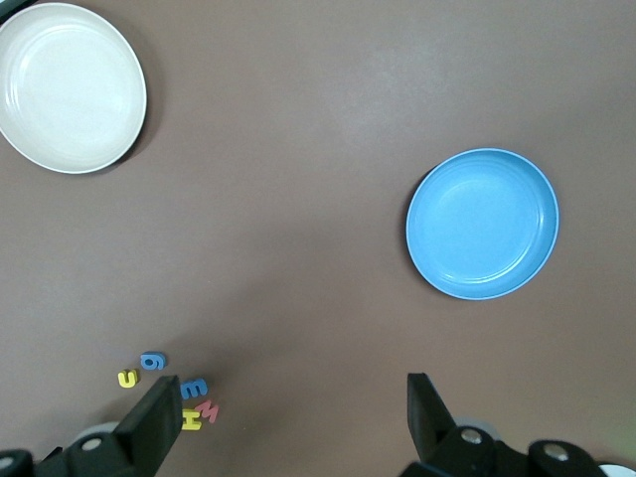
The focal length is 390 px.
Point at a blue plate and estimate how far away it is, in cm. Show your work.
Position in the image: (482, 219)
Opposite edges: (406, 224), (557, 224)
Size in pixels = 557 - 406 = 151 px
Physical size ≈ 19.4 cm
Depth = focal length × physical size / size in pixels = 390 × 19.4 / 151 = 50.1 cm
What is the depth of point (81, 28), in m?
0.466
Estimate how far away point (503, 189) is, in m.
0.504
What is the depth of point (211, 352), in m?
0.554
